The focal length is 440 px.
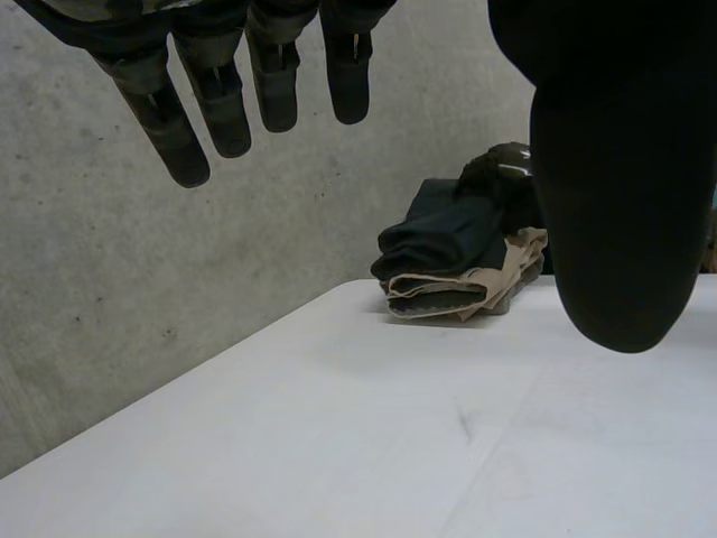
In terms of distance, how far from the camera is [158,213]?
2.338 feet

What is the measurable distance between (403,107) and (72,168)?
876 millimetres

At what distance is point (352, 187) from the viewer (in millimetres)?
1070

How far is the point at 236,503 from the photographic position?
39.6 centimetres

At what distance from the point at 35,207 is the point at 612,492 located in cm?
71.8

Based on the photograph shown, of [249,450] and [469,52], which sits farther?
[469,52]

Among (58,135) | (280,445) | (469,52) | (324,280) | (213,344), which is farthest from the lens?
(469,52)

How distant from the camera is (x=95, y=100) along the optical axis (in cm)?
64.3

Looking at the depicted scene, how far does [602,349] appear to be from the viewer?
19.27 inches

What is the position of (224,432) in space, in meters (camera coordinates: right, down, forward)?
(-0.160, 0.189, 0.520)

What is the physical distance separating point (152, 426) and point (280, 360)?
196 millimetres

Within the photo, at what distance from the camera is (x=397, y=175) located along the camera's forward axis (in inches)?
47.53

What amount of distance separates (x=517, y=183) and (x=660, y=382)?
0.341m

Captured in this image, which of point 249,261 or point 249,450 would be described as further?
point 249,261

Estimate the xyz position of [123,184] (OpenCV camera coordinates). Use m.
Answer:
(-0.362, -0.136, 0.671)

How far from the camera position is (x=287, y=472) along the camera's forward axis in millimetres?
421

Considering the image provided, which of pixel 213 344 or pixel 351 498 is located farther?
pixel 213 344

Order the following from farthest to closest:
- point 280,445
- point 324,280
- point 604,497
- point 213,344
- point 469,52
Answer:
point 469,52, point 324,280, point 213,344, point 280,445, point 604,497

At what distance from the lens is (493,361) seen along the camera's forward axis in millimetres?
523

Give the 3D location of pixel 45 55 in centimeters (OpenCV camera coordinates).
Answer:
(-42.9, -29.7, 59.6)

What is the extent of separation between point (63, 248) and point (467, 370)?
22.43 inches

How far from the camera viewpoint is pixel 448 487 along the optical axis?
0.355 metres

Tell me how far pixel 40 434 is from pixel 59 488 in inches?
5.14
